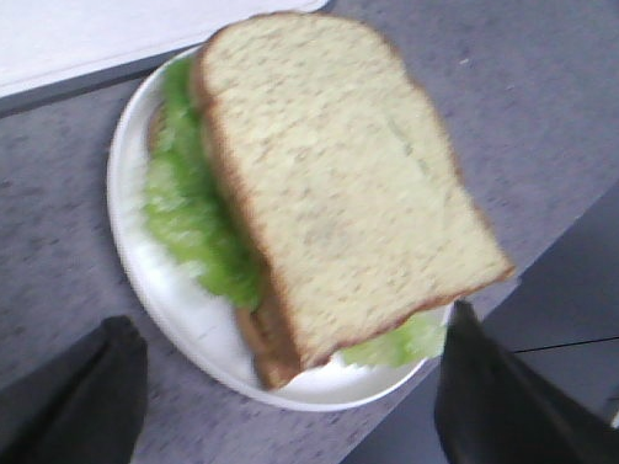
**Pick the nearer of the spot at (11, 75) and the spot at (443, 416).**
the spot at (443, 416)

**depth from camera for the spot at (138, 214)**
0.244 m

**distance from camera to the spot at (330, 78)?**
0.252 m

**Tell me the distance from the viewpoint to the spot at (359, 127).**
0.252 m

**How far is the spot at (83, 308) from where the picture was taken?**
0.238 m

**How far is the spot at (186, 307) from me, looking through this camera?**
0.253 m

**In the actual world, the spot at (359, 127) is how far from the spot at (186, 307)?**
0.104 m

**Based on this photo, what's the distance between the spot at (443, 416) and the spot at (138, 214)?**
0.169 m

